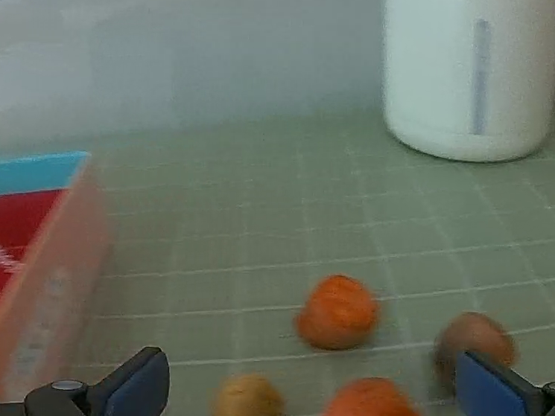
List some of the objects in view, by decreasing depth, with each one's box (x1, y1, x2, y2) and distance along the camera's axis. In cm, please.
- orange fruit: [294, 275, 379, 351], 23.1 cm
- brown round fruit: [433, 312, 517, 394], 20.1 cm

